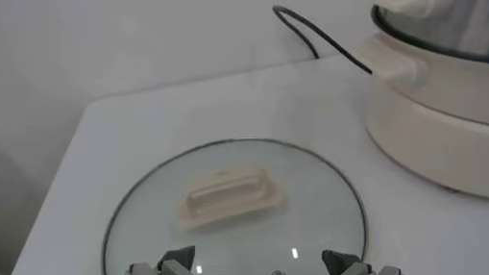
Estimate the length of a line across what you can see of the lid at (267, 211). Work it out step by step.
True span ~ 28.6 cm
Edge pixels: (105, 237), (357, 198)
Span in pixels = sqrt((357 - 105)**2 + (237 - 198)**2) = 255 px
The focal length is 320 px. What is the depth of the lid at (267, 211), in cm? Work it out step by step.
Depth = focal length * true span / span in pixels = 320 * 28.6 / 255 = 35.9 cm
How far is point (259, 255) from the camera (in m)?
0.313
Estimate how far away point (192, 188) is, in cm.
32.0
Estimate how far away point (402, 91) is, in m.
0.326
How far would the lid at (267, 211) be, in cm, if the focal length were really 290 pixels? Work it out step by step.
Depth = focal length * true span / span in pixels = 290 * 28.6 / 255 = 32.5 cm
